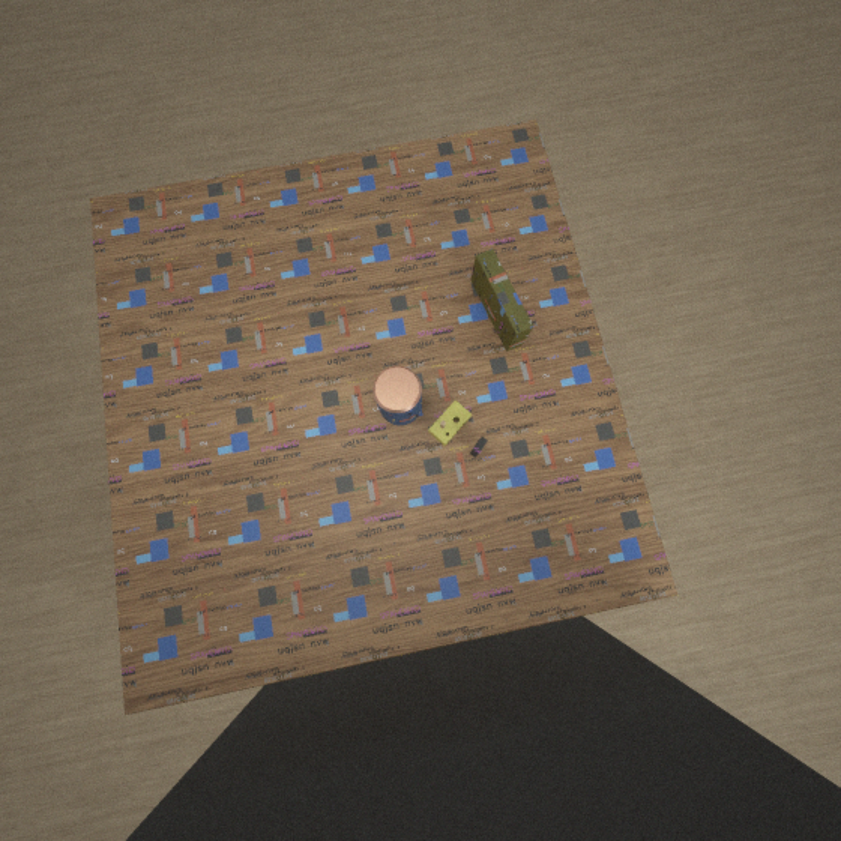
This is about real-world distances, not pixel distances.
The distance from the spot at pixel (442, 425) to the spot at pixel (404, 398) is 90 mm.
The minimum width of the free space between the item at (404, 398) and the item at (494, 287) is 174 mm.
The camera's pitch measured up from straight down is 11 degrees.
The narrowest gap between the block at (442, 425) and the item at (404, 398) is 30 mm.
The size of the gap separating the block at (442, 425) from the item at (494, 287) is 132 mm.
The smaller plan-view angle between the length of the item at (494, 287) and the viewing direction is 23 degrees.
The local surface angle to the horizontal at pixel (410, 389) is 2 degrees.
